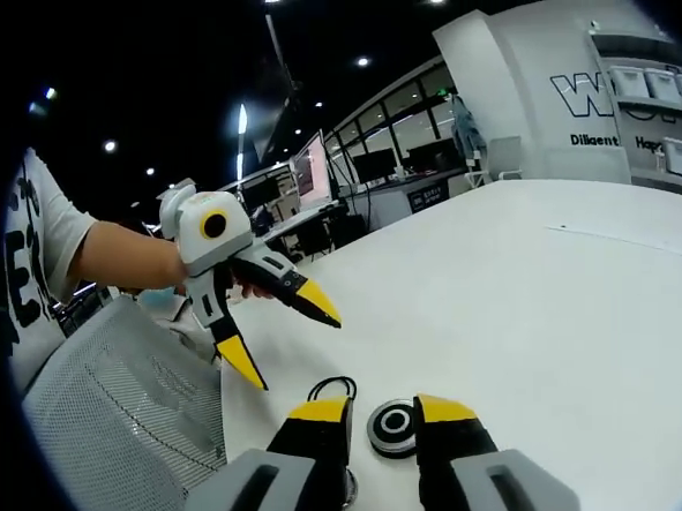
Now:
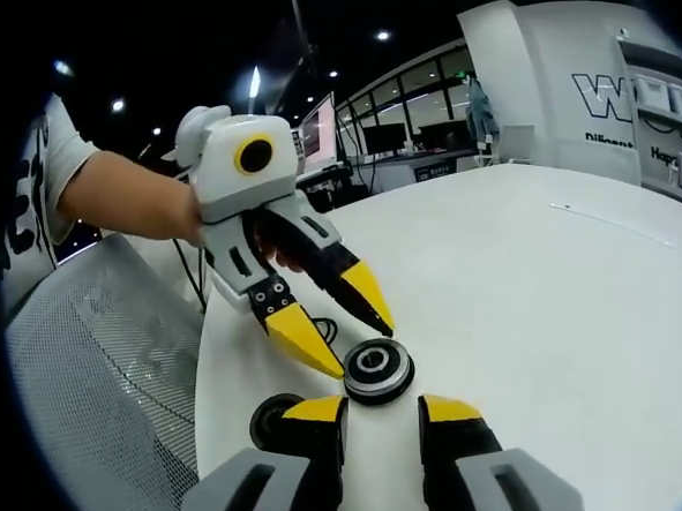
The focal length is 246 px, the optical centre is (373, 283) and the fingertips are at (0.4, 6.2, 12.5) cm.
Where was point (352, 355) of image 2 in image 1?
[376, 416]
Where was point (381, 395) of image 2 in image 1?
[404, 451]
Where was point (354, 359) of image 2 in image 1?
[378, 420]
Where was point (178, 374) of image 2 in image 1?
[202, 428]
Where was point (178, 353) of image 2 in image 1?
[200, 409]
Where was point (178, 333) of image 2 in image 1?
[197, 389]
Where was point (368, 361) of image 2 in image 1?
[391, 423]
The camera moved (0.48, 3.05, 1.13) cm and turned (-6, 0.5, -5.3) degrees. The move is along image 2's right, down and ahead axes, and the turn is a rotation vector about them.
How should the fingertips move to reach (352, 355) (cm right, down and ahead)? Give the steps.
In image 1: (376, 416)
Lens distortion: too large to triangulate
Depth ≈ 15.0 cm
Right of the camera ≈ -1.3 cm
Down from the camera ≈ 4.6 cm
From the fingertips = (right, down, depth) - fingertips = (-1.3, 4.6, 15.0) - (0.4, 6.2, 12.5) = (-1.7, -1.6, 2.5) cm
If I closed now, would that point be between the fingertips? no
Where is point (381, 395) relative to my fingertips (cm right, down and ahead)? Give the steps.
In image 1: (404, 451)
Lens distortion: too large to triangulate
Depth ≈ 12.6 cm
Right of the camera ≈ 0.4 cm
Down from the camera ≈ 6.3 cm
From the fingertips = (right, down, depth) - fingertips = (0.4, 6.3, 12.6) - (0.4, 6.2, 12.5) = (0.0, 0.1, 0.1) cm
If I closed now, would that point be between the fingertips? yes
